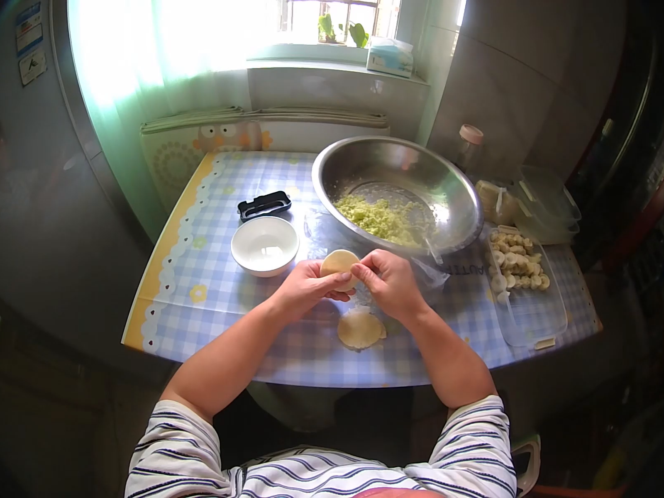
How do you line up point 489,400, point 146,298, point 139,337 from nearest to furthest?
point 489,400 < point 139,337 < point 146,298

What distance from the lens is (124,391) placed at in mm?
636

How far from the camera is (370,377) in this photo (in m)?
0.349

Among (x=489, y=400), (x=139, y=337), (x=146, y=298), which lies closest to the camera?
(x=489, y=400)

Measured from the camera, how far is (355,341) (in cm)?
37.6

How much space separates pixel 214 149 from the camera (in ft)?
2.075

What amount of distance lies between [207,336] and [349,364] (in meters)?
0.226

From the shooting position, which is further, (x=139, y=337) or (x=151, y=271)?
(x=151, y=271)

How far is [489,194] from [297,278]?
51.3 centimetres

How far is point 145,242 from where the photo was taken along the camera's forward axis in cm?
63.3

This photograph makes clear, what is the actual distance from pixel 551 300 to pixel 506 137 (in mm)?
476

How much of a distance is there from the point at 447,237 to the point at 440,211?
84 mm

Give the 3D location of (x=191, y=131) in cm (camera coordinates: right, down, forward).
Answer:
(-40.2, -33.4, 59.2)

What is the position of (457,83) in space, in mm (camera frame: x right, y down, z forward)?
(323, -416, 489)

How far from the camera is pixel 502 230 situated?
20.52 inches

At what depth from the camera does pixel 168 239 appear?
0.453m

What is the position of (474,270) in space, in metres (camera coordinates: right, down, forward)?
(0.308, 0.048, 0.486)

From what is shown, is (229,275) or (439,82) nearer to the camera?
(229,275)

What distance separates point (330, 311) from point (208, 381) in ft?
0.726

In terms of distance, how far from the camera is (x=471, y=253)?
0.509 metres

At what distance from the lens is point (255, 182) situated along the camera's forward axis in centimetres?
57.9

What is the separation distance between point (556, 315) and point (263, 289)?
0.680m
